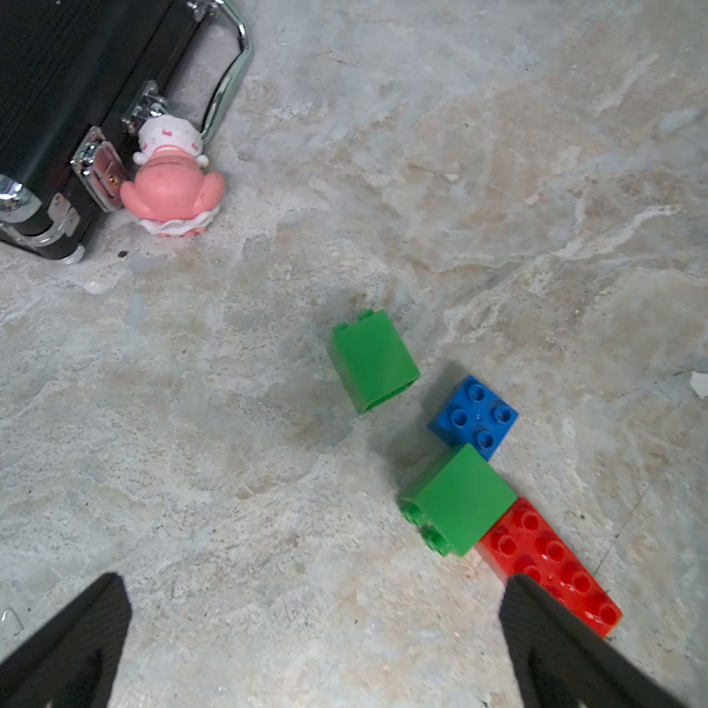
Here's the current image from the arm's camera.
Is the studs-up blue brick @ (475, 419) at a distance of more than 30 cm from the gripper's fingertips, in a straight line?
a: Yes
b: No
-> b
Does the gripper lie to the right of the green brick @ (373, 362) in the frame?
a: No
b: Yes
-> a
